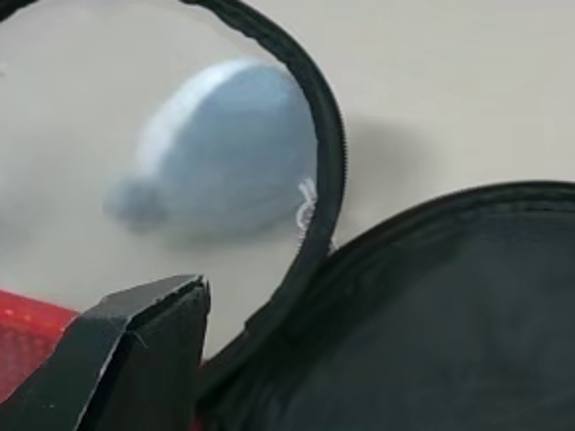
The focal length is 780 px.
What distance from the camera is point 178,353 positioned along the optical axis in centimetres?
9.0

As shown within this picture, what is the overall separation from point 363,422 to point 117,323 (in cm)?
15.4

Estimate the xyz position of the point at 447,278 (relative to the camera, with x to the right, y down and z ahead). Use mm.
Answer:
(52, 20, 249)

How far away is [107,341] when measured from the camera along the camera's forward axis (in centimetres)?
7.4

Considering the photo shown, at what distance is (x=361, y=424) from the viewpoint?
218 mm

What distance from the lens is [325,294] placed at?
0.839ft

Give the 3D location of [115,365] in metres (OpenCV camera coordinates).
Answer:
(-0.015, 0.014, 0.072)

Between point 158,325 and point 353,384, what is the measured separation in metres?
0.15

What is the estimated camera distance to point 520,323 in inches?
9.00

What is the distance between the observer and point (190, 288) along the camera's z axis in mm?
99

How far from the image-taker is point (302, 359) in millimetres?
240

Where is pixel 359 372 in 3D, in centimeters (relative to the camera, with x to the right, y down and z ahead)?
(2.2, 4.7, 23.1)

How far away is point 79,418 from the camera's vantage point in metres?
0.07

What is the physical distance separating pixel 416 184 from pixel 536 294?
0.249 ft

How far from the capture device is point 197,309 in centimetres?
10.0
